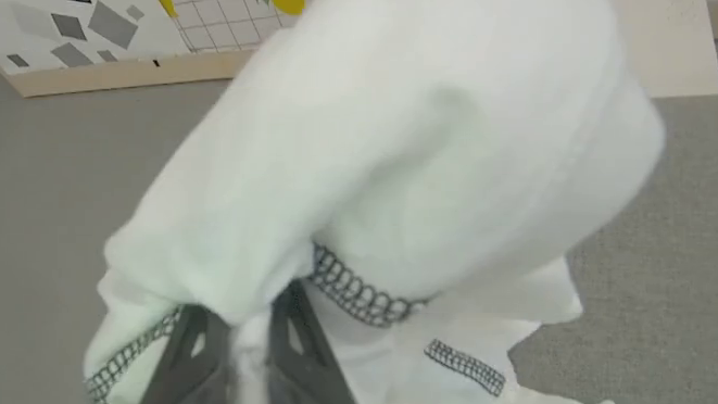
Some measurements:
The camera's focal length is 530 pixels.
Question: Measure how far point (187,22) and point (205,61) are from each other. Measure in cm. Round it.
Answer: 9 centimetres

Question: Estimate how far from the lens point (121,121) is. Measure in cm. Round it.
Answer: 110 centimetres

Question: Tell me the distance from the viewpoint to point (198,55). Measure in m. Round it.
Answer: 1.03 metres

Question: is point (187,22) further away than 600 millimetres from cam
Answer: yes

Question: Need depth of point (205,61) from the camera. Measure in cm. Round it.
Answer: 104 centimetres

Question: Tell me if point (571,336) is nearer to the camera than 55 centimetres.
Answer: yes

